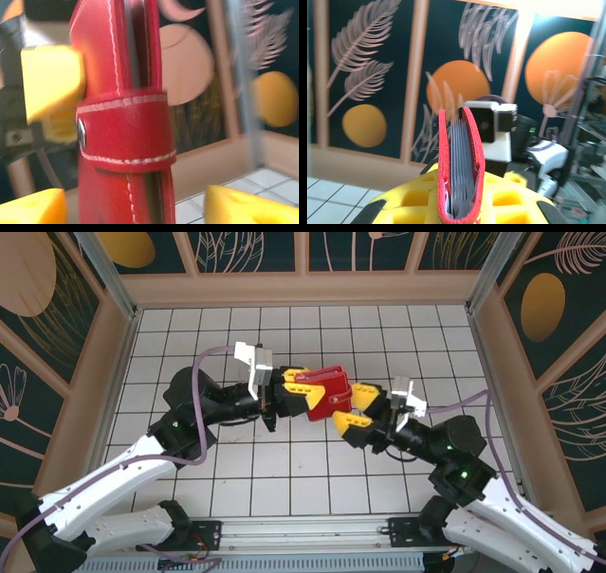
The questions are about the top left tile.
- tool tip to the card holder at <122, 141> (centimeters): 3.2
